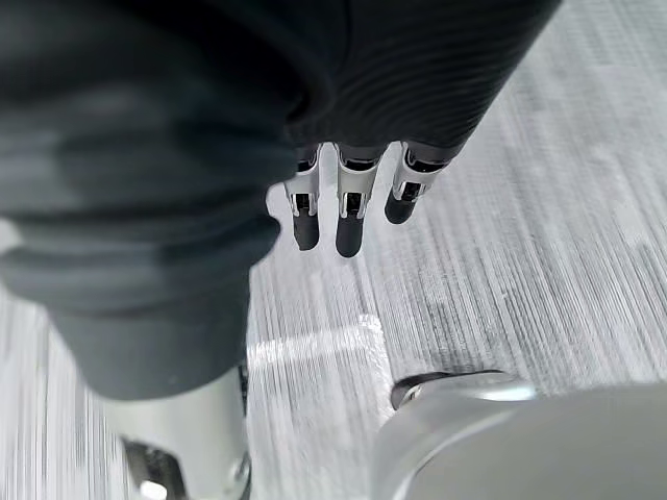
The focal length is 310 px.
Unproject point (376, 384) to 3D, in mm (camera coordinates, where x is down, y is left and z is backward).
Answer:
(197, -84, -499)

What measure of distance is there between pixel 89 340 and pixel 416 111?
78mm

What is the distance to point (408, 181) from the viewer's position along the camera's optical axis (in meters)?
0.143

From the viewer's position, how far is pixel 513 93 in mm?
529

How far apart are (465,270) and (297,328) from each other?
0.978 ft

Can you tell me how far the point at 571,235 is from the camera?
1.536 ft

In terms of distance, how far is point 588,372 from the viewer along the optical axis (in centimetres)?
42.8

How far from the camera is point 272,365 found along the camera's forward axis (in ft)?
1.814

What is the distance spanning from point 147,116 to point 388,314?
0.508m

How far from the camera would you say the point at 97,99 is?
35mm

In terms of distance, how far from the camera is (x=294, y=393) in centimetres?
53.2

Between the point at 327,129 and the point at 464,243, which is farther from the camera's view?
the point at 464,243

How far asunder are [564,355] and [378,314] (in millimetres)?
267

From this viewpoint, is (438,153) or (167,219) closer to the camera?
(167,219)

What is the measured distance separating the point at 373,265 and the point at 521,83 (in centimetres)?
39.8

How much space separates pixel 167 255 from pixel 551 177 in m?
0.600

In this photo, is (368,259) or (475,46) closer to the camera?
(475,46)

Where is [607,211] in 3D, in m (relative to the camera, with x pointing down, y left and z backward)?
(-0.075, -0.423, -0.460)

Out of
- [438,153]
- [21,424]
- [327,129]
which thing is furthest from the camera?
[21,424]

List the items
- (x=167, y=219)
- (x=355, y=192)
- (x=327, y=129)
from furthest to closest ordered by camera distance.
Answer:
(x=355, y=192), (x=327, y=129), (x=167, y=219)

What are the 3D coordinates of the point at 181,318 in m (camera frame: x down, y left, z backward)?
(0.009, 0.022, -0.049)

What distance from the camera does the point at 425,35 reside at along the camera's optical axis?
4.9 cm

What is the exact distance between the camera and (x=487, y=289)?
19.11 inches
